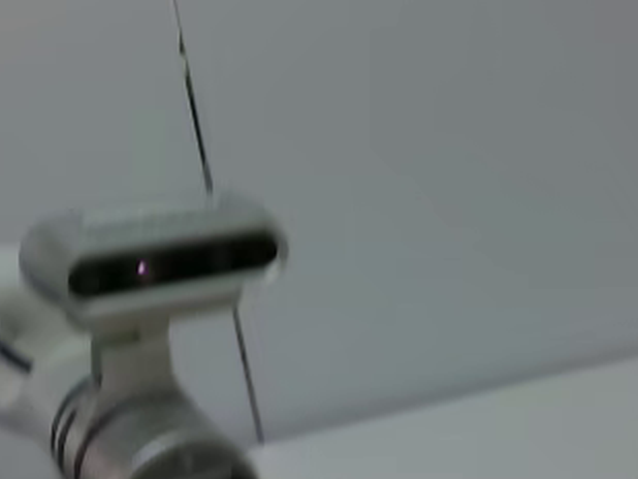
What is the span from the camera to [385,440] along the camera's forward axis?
882 mm

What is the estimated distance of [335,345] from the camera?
3.040 ft

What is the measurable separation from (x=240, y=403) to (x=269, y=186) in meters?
0.162

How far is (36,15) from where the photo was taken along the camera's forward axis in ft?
2.755

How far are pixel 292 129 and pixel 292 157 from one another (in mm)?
21

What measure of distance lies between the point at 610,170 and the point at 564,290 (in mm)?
97

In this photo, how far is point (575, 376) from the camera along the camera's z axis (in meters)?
0.943

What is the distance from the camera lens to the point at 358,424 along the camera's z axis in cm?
92.5

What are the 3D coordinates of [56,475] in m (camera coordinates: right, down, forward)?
(-0.184, 0.166, 0.891)

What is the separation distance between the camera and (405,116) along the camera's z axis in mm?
900

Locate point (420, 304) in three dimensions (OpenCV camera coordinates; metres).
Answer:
(0.075, 0.049, 0.931)

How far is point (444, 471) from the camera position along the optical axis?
0.809 metres

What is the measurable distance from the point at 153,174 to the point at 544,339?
0.322 m

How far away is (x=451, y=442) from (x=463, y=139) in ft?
0.721

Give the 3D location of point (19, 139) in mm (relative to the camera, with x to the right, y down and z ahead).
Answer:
(-203, -68, 852)

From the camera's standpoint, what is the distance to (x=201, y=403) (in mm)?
913

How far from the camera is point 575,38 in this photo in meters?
0.908

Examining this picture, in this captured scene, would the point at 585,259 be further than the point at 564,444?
Yes

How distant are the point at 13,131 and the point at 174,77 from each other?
4.49 inches
